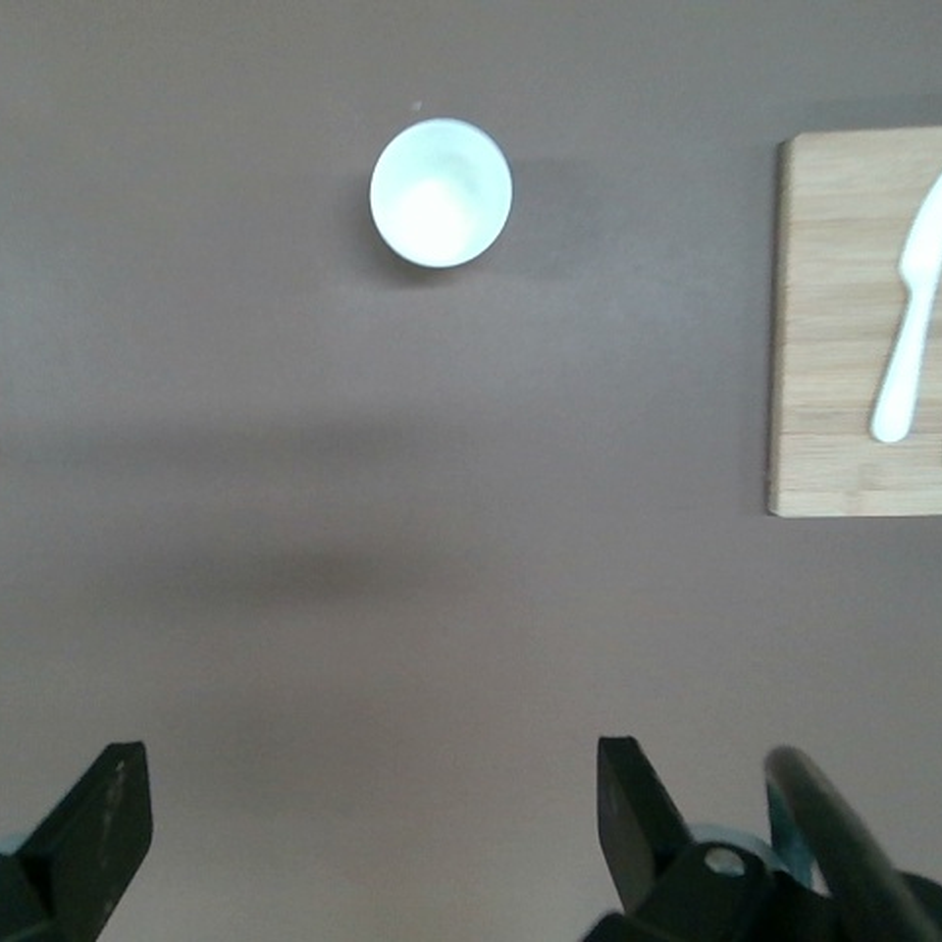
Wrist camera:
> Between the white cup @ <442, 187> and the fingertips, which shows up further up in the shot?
the white cup @ <442, 187>
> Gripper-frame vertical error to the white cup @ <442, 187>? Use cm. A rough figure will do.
up 20 cm
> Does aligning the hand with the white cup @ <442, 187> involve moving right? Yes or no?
yes
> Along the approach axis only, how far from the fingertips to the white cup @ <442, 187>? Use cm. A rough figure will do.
33 cm
